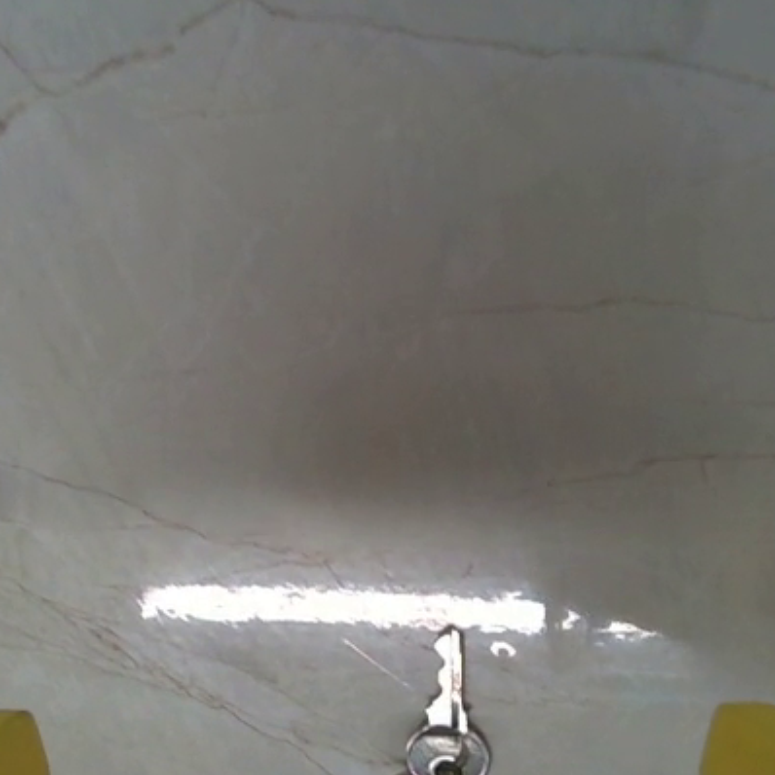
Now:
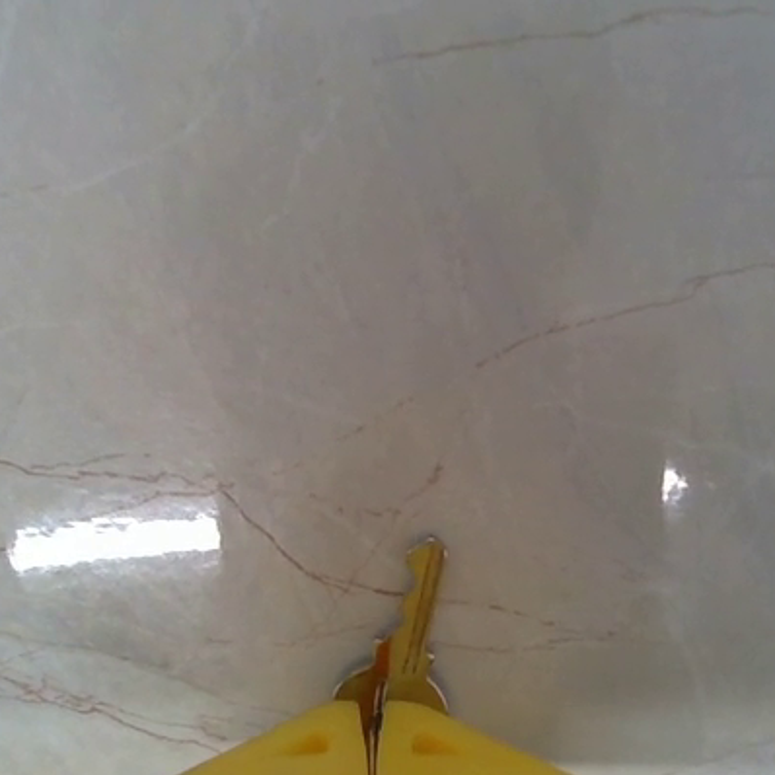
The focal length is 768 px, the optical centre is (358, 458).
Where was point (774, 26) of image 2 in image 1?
[693, 314]
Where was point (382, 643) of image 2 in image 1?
[424, 685]
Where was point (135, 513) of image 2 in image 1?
[268, 572]
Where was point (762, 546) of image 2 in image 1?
[697, 650]
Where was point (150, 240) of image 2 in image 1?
[299, 403]
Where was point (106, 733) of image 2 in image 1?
[227, 725]
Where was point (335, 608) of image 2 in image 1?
[393, 655]
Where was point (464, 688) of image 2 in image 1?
[479, 727]
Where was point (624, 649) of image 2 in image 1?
[596, 714]
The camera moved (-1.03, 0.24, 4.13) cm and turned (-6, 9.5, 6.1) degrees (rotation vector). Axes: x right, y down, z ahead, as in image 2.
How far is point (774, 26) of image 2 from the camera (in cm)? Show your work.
Same point in image 1: (693, 314)
Lens distortion: small
Corrected for the turn = (693, 314) rotated by (6, -9.5, -6.1) degrees = (537, 211)
Disparity in x = 537 − 774 = -237 px
Pixels from centre = 537 − 358 = 179 px
Depth = (focal length × move right − pixels from centre × move ahead) / disparity = (768 × (-1.03) − 179 × 4.13) / (-237) = (-791.04 − 739.27) / (-237) = -1530.31 / (-237) = 6.5 cm
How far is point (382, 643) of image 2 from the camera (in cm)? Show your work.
Same point in image 1: (424, 685)
Lens distortion: small
Corrected for the turn = (424, 685) rotated by (6, -9.5, -6.1) degrees = (315, 598)
Disparity in x = 315 − 382 = -67 px
Pixels from centre = 315 − 358 = -43 px
Depth = (focal length × move right − pixels from centre × move ahead) / disparity = (768 × (-1.03) − (-43) × 4.13) / (-67) = (-791.04 − (-177.59)) / (-67) = -613.45 / (-67) = 9.2 cm
